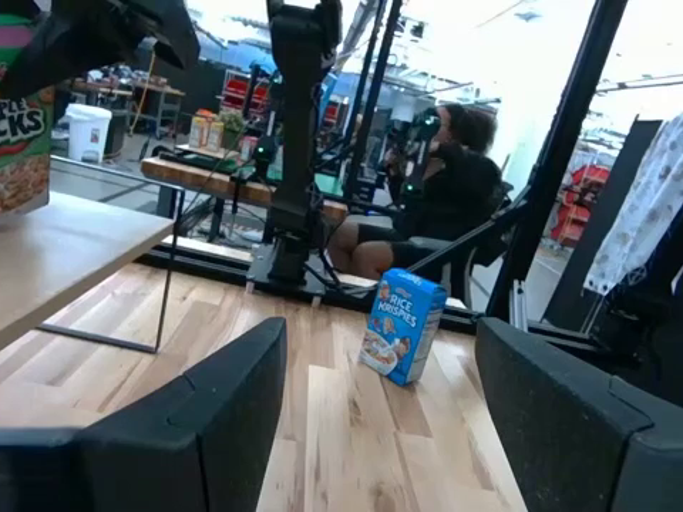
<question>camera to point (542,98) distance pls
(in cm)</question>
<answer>438.8</answer>
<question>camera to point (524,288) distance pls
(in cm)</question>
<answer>75.8</answer>
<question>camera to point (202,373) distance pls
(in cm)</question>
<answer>7.4</answer>
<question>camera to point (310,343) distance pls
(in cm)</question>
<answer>61.0</answer>
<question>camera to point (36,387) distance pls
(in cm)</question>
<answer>39.6</answer>
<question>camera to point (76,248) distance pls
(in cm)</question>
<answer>32.7</answer>
